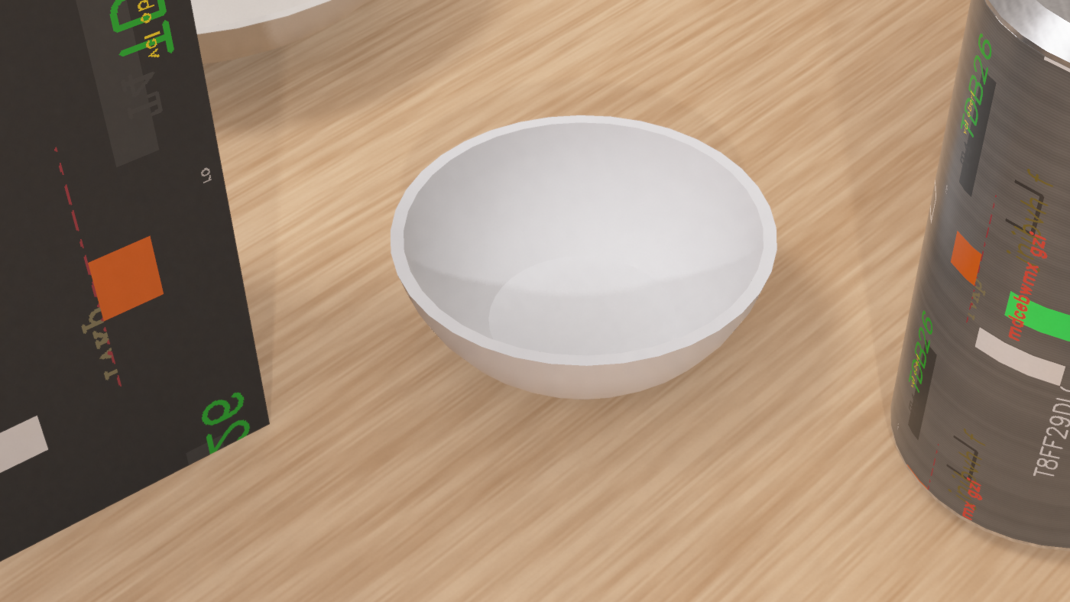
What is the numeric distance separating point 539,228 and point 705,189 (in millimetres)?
43

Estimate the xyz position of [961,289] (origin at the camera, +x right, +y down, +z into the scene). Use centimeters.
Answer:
(8.1, -0.2, 30.5)

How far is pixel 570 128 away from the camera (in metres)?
0.395

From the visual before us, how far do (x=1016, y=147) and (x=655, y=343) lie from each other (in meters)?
0.119

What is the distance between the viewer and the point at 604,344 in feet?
1.233

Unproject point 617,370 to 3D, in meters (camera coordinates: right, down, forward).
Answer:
(0.017, 0.015, 0.335)

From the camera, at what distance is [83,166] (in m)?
0.293

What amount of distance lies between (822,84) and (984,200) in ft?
0.576

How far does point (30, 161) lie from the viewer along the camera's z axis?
28.5 centimetres

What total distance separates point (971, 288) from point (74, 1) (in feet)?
0.561

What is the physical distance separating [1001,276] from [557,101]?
0.188 meters

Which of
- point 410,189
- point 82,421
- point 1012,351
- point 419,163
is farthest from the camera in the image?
point 419,163

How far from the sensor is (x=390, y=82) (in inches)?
18.23

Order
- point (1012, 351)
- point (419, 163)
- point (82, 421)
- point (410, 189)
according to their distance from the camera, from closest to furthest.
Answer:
point (1012, 351)
point (82, 421)
point (410, 189)
point (419, 163)

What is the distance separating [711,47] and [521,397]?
6.05 inches

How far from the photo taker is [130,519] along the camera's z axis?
1.129 feet

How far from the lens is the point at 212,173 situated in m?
0.312

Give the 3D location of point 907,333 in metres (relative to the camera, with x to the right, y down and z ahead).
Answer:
(0.079, 0.007, 0.338)

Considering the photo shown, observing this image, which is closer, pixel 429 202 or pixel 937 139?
pixel 429 202

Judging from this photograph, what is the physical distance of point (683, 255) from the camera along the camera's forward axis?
1.280ft

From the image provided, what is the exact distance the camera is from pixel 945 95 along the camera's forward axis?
0.454 meters

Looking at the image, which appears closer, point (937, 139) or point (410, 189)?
point (410, 189)
